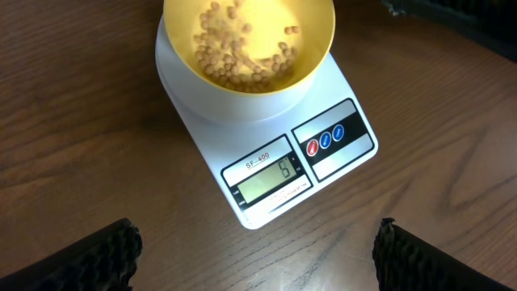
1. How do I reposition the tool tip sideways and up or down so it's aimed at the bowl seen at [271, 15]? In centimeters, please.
right 1.0 cm, up 7.4 cm
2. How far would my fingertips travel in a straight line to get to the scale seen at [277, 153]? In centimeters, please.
14.3 cm
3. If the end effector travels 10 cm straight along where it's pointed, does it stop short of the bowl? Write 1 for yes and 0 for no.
1
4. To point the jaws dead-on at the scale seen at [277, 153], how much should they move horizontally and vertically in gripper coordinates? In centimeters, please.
right 1.5 cm, down 3.8 cm
